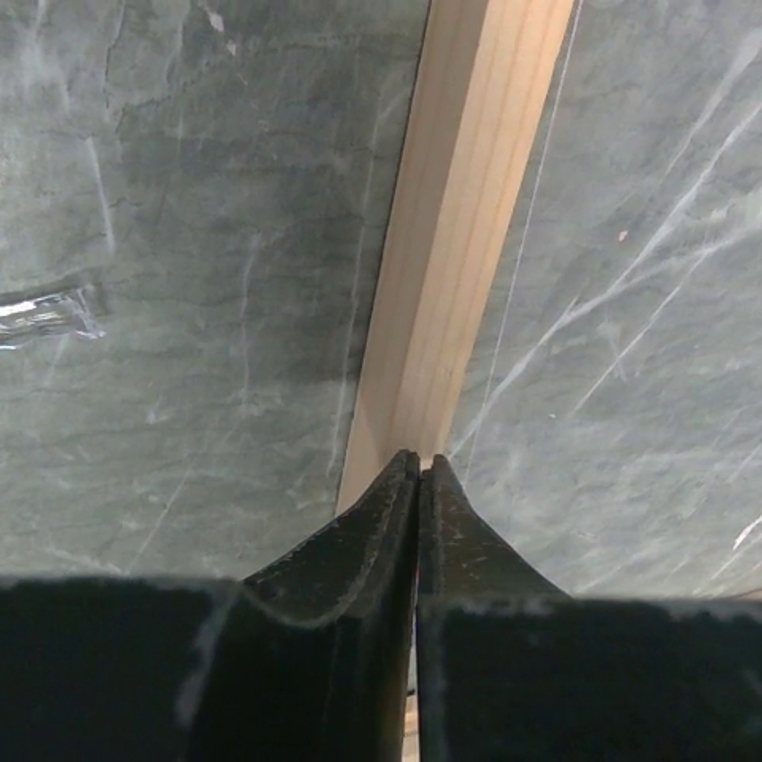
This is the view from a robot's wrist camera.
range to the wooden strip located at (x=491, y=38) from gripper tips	84 millimeters
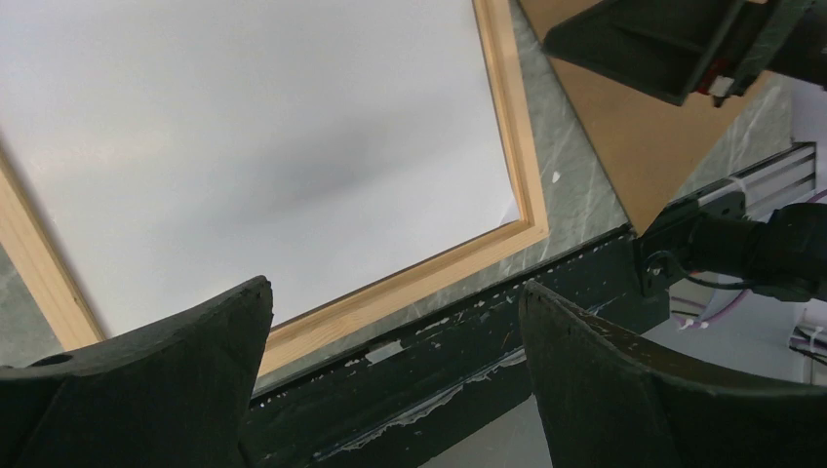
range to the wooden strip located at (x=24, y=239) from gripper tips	199 millimeters
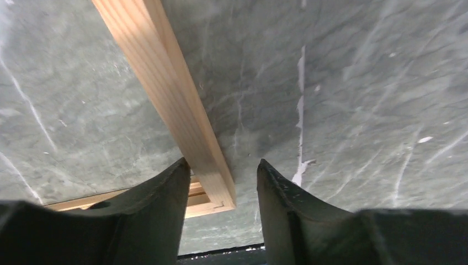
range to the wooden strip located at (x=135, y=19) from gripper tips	93 millimeters
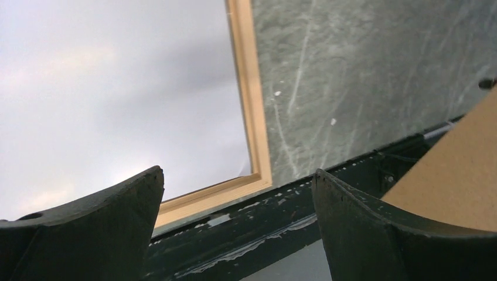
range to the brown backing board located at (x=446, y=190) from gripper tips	156 millimeters
